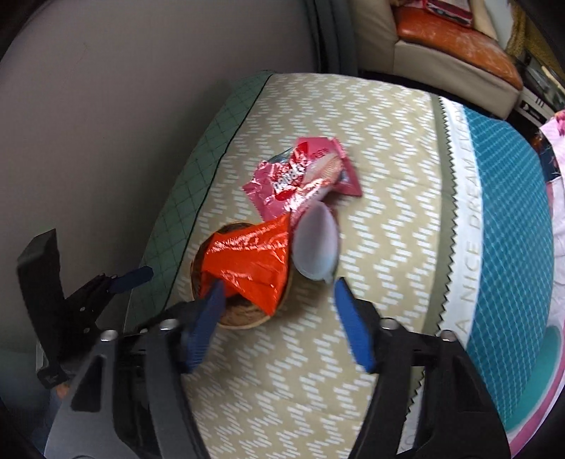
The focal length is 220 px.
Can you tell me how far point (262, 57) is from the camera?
494 mm

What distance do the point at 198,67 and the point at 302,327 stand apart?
48.8 centimetres

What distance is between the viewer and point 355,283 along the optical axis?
0.618ft

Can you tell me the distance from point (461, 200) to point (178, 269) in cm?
34.4

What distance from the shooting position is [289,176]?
0.205 m

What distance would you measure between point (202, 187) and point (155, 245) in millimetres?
105

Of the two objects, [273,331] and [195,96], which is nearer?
[273,331]

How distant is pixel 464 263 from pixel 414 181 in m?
0.105

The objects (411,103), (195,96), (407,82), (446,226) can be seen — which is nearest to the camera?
(446,226)

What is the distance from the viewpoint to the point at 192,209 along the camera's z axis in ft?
0.875

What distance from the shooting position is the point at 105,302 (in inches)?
6.42

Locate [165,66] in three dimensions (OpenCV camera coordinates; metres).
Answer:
(-0.206, -0.293, 0.271)

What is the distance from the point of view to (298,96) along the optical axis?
286mm

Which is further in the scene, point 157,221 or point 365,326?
point 157,221

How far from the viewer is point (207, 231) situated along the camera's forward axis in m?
0.249

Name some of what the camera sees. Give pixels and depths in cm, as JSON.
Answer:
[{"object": "bed", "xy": [353, 106], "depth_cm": 25.4}, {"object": "small bowl", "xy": [247, 320], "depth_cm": 17.3}]

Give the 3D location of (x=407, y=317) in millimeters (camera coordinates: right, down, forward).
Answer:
(119, 83, 164)

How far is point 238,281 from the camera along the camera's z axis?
0.161 meters
